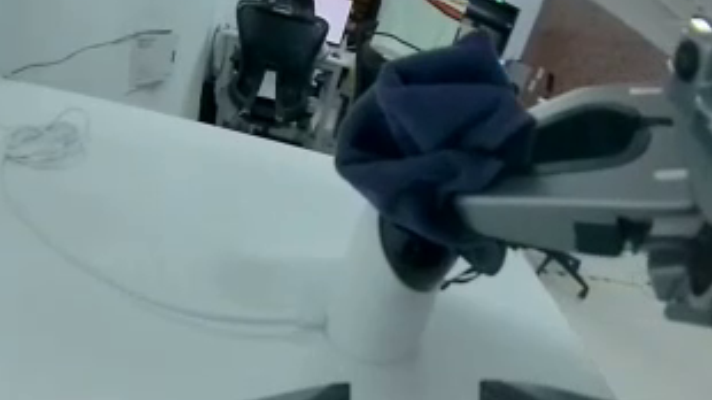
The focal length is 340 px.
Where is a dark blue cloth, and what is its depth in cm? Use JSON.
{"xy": [428, 148], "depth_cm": 13.4}
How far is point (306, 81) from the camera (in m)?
1.91
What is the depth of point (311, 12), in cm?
168.8
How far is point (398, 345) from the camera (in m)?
0.21
